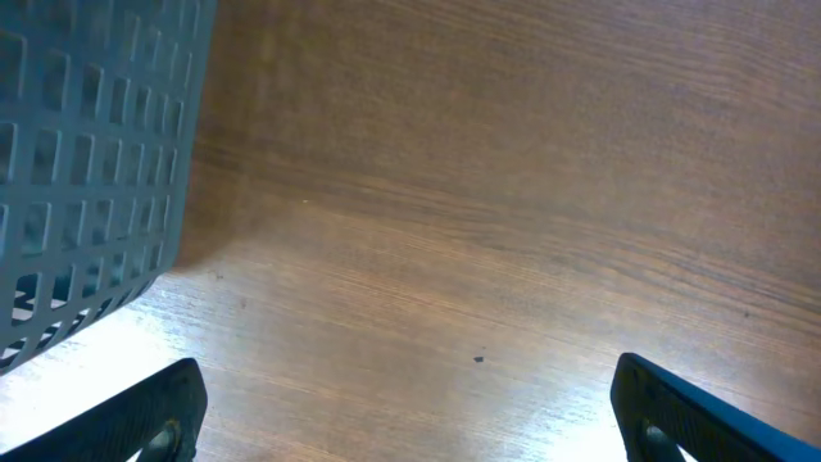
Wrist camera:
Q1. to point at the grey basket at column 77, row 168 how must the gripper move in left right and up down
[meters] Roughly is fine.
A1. To center the grey basket at column 77, row 168 on the tool axis, the gripper moves 0.18 meters left and 0.01 meters up.

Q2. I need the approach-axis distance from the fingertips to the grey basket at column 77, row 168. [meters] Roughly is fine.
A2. In the pointing direction, the distance still to close between the jaws and the grey basket at column 77, row 168 is 0.14 meters.

